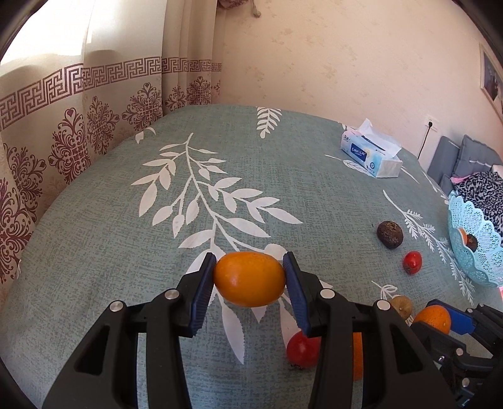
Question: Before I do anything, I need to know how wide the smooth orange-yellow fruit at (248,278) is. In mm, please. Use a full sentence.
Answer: Edge to edge, the smooth orange-yellow fruit at (248,278) spans 42 millimetres.

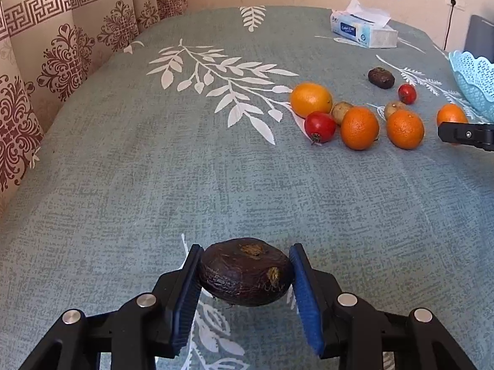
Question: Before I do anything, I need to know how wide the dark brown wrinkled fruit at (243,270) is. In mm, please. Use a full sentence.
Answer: Edge to edge, the dark brown wrinkled fruit at (243,270) spans 39 millimetres.

